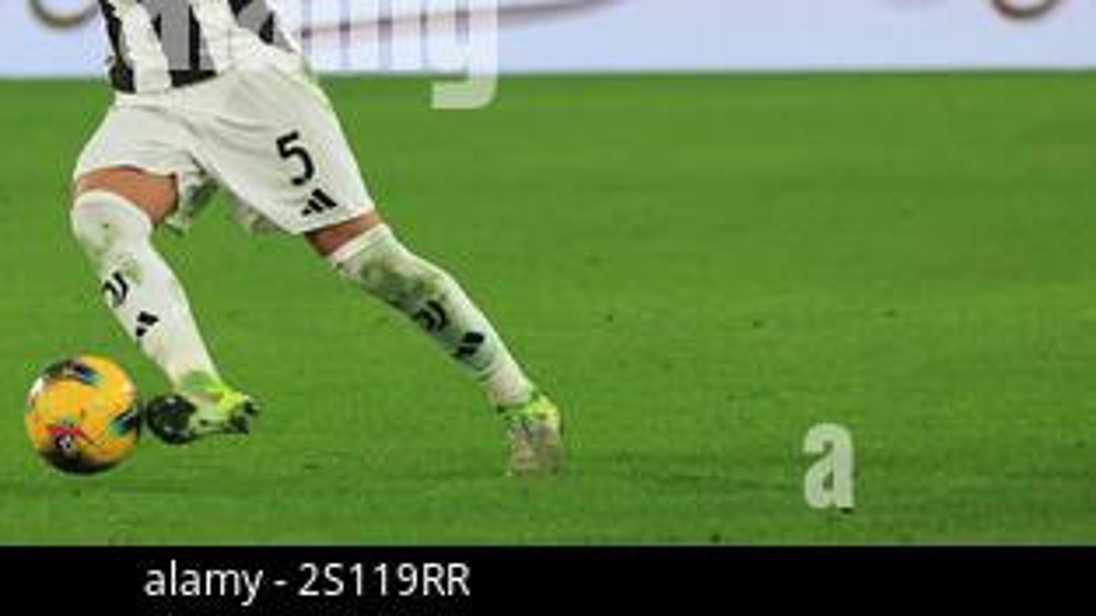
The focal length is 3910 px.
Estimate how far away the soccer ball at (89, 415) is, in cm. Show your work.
Opposite edges: (81, 354), (81, 474)
Real span ≈ 27.0 cm
Span in pixels = 474 − 354 = 120 px
Depth = focal length × real span / span in pixels = 3910 × 27.0 / 120 = 879.8 cm
